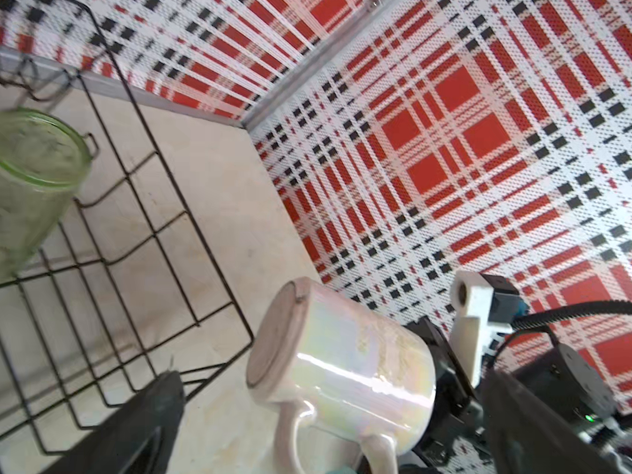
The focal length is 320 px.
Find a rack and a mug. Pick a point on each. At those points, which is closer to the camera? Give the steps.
Rack: at (101, 316), depth ≈ 34.8 cm
Mug: at (339, 367), depth ≈ 19.3 cm
Compare the depths: 19.3 < 34.8
Answer: mug
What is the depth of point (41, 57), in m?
0.456
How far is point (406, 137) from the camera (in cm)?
73.6
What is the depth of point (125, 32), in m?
0.518
